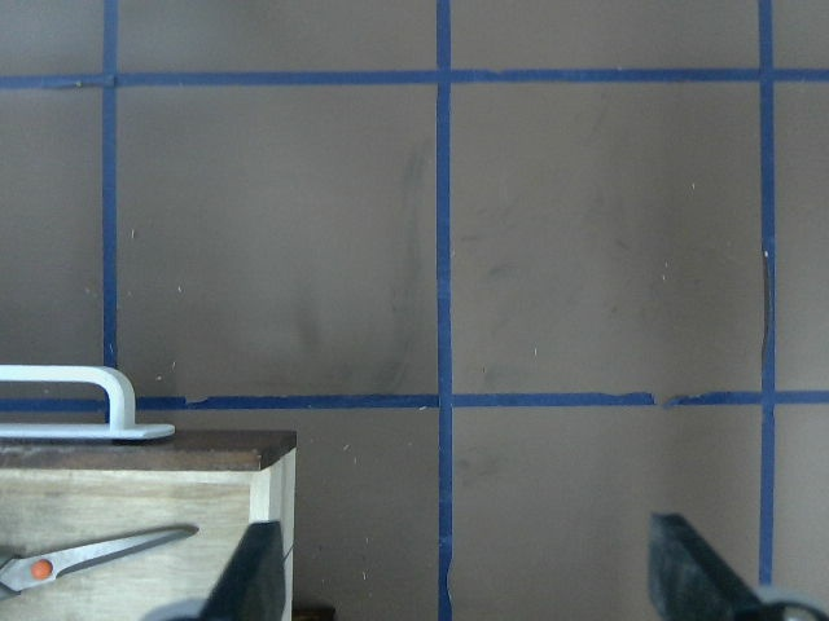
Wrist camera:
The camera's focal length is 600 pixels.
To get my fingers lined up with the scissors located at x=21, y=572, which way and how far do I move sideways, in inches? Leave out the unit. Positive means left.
9
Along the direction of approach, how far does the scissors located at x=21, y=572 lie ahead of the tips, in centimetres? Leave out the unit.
15
